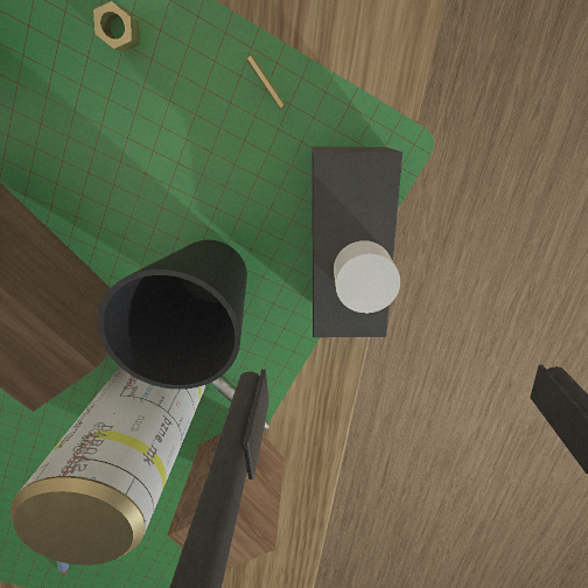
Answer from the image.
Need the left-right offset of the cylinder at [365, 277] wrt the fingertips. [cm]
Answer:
left 0.3
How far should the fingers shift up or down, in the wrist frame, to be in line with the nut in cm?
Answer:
up 12.6
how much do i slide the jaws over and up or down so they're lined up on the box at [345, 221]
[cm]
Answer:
left 1.3 / up 2.6
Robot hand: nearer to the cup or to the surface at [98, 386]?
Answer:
cup
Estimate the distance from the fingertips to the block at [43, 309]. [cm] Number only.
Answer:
21.2
